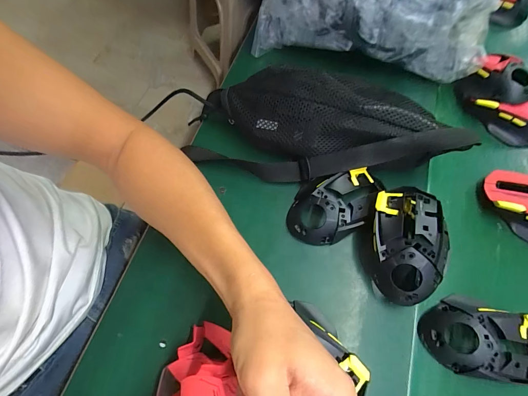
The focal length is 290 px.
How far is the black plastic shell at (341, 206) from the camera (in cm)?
32.2
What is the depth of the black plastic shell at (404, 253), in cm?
29.7
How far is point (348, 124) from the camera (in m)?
0.301
